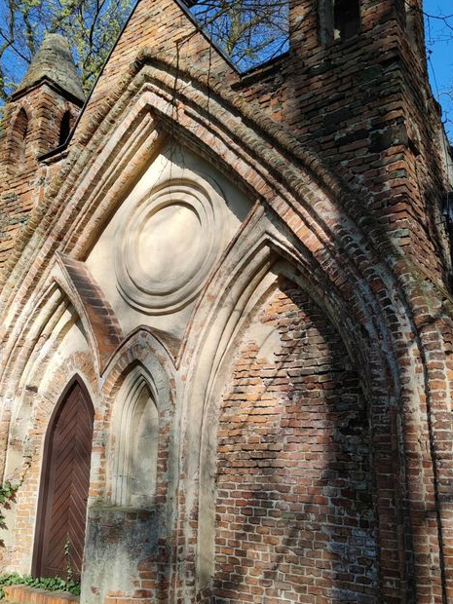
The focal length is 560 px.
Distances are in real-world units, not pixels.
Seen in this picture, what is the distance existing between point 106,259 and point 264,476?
3.70 meters

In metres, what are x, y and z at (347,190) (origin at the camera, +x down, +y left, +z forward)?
(-1.02, -1.11, 5.14)

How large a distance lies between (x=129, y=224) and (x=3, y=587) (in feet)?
16.1

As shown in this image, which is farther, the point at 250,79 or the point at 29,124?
the point at 29,124

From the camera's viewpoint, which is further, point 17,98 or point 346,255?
point 17,98

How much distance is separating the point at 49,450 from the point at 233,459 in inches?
123

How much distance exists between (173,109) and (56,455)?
4778mm

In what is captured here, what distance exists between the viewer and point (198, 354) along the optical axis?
5954mm

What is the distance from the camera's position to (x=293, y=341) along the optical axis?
5.55 m

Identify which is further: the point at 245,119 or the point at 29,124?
the point at 29,124

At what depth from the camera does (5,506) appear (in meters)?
7.36

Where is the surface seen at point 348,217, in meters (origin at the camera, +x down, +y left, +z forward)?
(-0.76, -1.10, 5.08)

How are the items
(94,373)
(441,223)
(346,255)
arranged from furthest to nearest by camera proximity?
(94,373) > (441,223) > (346,255)

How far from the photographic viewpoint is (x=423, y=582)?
13.3ft

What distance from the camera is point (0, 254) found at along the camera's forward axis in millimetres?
8377

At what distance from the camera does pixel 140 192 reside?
7.40 meters

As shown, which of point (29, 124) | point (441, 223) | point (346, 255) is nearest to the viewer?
point (346, 255)

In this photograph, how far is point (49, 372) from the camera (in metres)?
7.77

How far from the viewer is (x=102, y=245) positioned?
7633 millimetres

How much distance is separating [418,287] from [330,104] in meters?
2.21

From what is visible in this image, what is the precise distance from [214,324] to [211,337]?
0.14 metres

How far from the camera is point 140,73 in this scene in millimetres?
7193

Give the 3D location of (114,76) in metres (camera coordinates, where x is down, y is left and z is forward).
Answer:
(-3.13, 1.56, 7.70)
